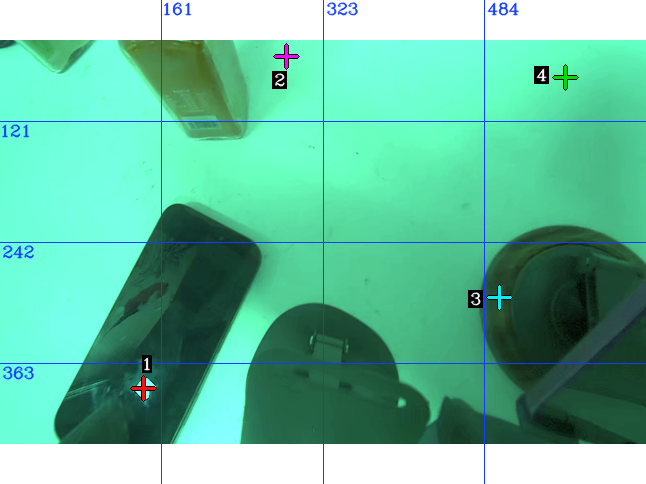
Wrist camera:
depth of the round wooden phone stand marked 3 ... 19.0 centimeters
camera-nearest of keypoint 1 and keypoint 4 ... keypoint 1
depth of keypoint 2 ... 22.7 centimeters
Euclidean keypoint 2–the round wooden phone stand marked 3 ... 20.0 centimeters
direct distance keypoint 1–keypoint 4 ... 31.8 centimeters
